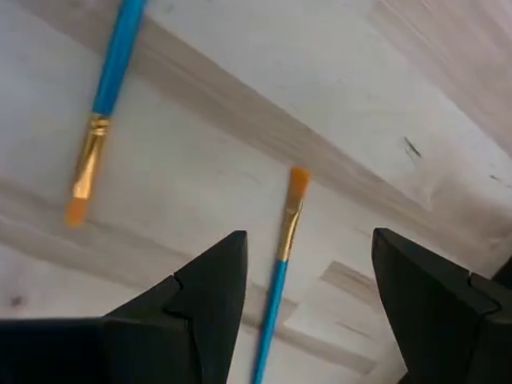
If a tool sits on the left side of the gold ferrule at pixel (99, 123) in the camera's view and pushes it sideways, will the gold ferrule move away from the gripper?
no
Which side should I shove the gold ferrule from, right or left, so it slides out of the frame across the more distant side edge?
left
